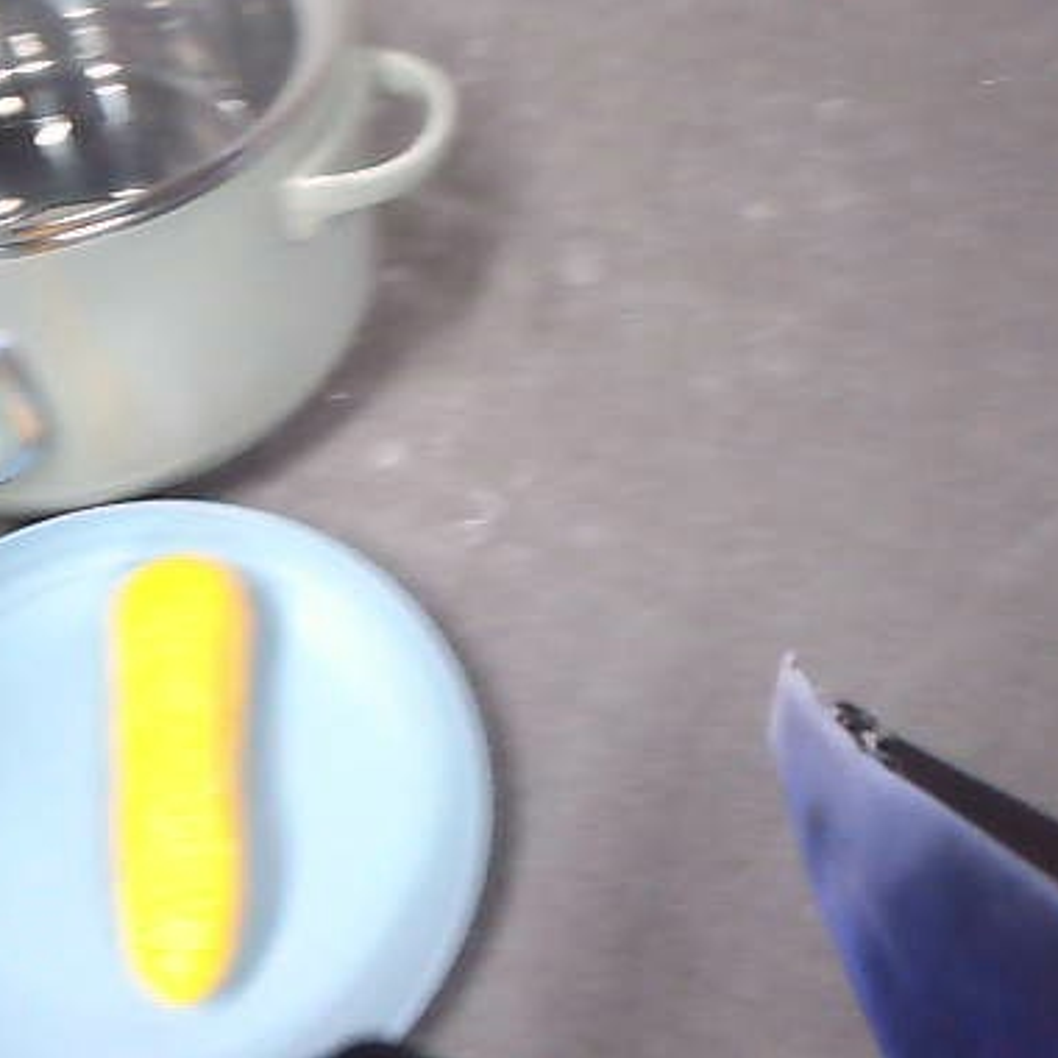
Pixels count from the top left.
the smooth yellow-orange oblong corn at [179, 622] depth from viewpoint (mm): 369
the smooth yellow-orange oblong corn at [179, 622] measured length (mm): 128
gripper opening for the smooth yellow-orange oblong corn at [179, 622] (mm): 35
